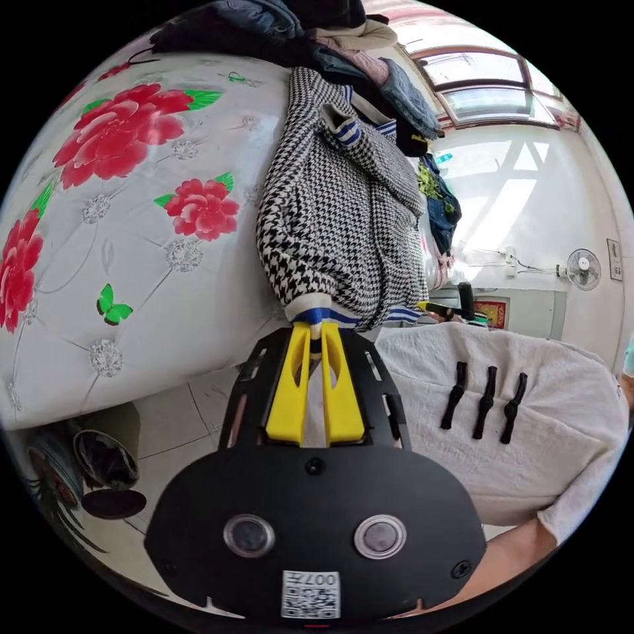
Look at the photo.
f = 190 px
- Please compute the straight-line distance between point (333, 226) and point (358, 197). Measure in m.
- Estimated: 0.107 m.
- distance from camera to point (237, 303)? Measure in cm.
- Maybe 17.6 cm.
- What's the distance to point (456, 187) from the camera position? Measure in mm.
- Around 1312 mm.
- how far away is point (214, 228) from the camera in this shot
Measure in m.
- Its depth is about 0.153 m.
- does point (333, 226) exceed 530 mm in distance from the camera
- Nope.
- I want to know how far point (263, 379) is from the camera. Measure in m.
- Depth: 0.080 m.
